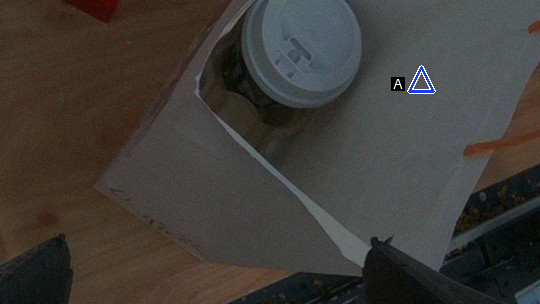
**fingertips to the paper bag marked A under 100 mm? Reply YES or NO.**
NO

